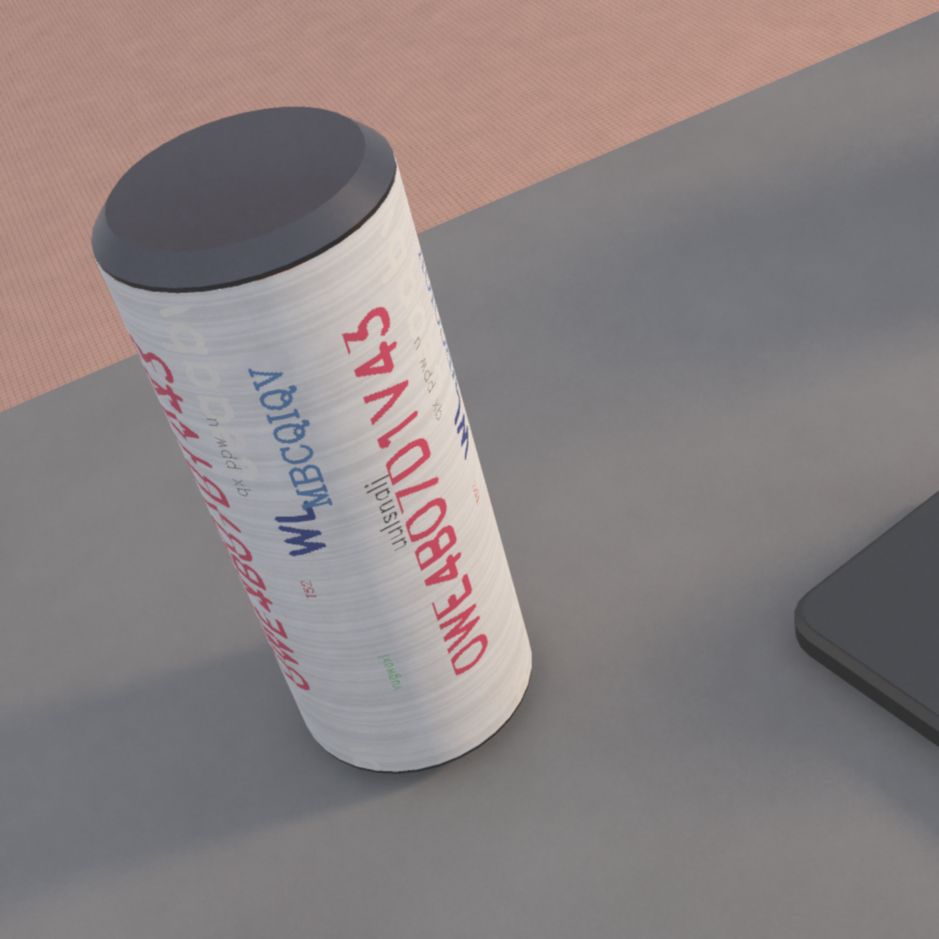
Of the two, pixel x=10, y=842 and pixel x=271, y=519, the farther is pixel x=10, y=842.
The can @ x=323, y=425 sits 24.2cm from the camera.
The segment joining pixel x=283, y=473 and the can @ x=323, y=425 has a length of 1.3cm.
